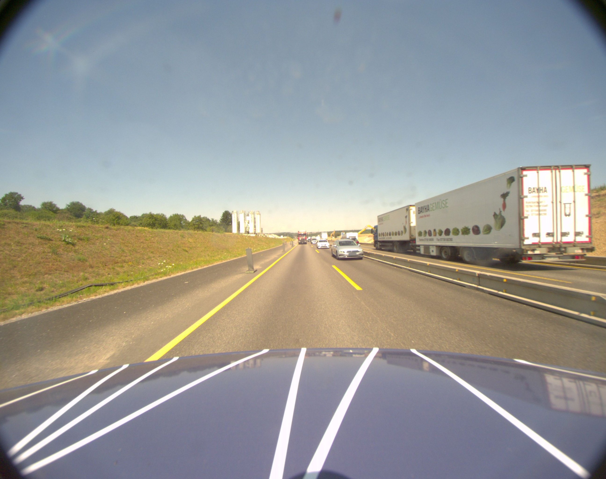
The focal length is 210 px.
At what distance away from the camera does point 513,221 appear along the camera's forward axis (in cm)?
841

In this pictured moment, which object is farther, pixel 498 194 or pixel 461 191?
pixel 461 191

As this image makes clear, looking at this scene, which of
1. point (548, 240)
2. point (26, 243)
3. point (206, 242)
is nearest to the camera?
point (548, 240)

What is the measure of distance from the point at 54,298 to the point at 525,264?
1934 cm

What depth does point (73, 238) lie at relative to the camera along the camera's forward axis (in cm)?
1186

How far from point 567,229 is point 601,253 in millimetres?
1466

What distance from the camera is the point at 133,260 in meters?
13.4

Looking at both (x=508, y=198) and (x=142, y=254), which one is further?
(x=142, y=254)

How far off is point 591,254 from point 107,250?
73.5 feet

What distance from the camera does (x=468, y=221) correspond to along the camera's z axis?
10.8 meters

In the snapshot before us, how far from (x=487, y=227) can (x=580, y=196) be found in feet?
9.15

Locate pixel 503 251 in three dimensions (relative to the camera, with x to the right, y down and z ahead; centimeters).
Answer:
(903, 45, 962)

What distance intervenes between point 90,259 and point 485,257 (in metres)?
19.7

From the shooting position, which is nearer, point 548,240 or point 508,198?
point 548,240

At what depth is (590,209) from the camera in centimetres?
730

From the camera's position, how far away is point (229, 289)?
24.5 feet

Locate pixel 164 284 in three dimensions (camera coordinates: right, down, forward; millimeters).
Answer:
(-5940, 1800, 9012)

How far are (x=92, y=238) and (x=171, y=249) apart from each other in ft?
18.4

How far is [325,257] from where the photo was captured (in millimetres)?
18279

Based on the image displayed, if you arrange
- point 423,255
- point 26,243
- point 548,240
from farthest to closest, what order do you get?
point 423,255 > point 26,243 > point 548,240

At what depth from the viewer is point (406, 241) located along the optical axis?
61.6 feet

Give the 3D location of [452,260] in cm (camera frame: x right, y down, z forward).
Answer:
(850, 105, 1217)

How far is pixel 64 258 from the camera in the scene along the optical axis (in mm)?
10233
